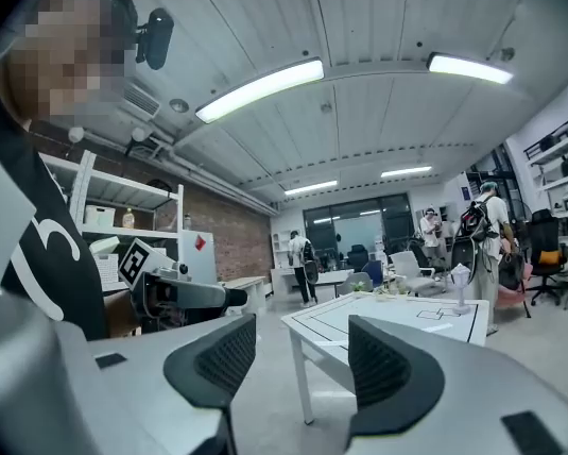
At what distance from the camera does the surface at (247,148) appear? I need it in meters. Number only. 2.647
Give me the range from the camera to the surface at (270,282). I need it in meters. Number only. 4.845
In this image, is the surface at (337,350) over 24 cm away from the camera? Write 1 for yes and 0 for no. 1
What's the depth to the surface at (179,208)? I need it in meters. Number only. 1.655
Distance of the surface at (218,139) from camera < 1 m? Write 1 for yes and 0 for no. 0
